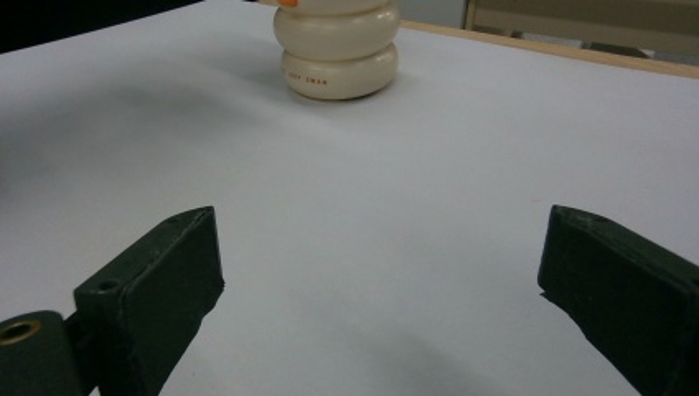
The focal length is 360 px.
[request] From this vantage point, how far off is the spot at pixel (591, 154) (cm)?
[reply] 22.6 cm.
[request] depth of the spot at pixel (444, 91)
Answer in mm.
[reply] 302 mm.
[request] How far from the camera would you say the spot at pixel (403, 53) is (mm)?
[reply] 371 mm.
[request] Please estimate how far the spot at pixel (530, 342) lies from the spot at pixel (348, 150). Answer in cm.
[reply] 15.4 cm.
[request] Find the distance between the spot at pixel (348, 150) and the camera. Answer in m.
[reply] 0.243 m.
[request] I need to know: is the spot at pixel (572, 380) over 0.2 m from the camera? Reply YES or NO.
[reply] NO.
